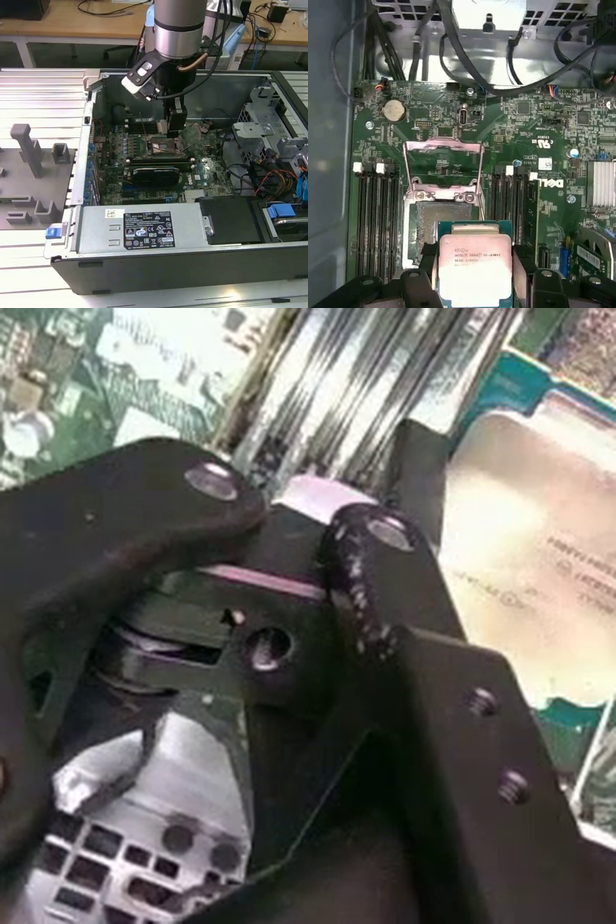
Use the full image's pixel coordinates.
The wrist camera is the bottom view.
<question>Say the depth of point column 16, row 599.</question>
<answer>Around 81 mm</answer>
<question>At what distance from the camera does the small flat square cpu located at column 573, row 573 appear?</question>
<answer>Around 141 mm</answer>
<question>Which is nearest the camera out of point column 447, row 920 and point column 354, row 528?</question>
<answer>Point column 447, row 920</answer>
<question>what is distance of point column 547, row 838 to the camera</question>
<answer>Around 73 mm</answer>
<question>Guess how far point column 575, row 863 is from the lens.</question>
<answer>Around 72 mm</answer>
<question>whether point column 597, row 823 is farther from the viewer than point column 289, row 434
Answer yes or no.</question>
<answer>Yes</answer>
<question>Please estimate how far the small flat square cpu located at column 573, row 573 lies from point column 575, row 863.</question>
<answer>Around 76 mm</answer>
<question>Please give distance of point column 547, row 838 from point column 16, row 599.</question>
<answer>Around 45 mm</answer>
